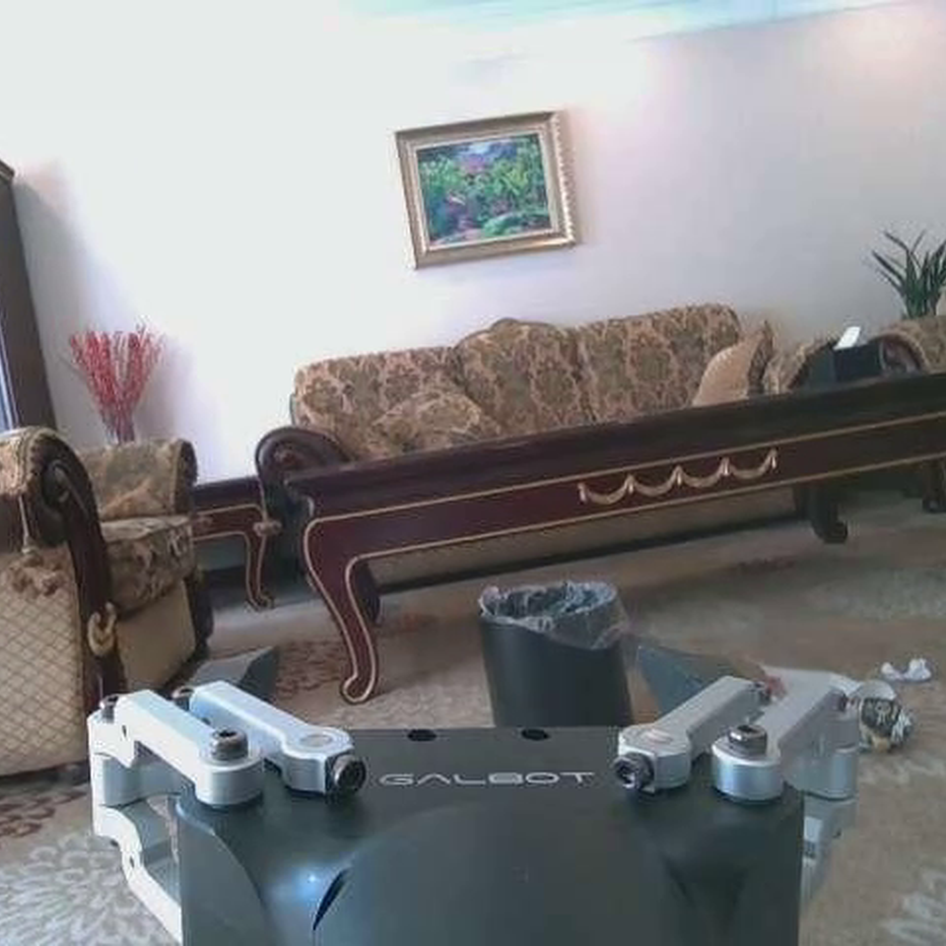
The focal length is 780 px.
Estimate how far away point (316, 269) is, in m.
3.692
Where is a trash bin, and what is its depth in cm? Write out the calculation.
Pixel: (556, 671)
Opposite edges: (482, 657), (622, 652)
Span in pixels = sqrt((622 - 482)**2 + (657 - 652)**2) = 140 px
Physical span ~ 20.5 cm
Depth = focal length * physical span / span in pixels = 780 * 20.5 / 140 = 114.2 cm
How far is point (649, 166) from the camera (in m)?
3.775
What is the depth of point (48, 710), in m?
1.419
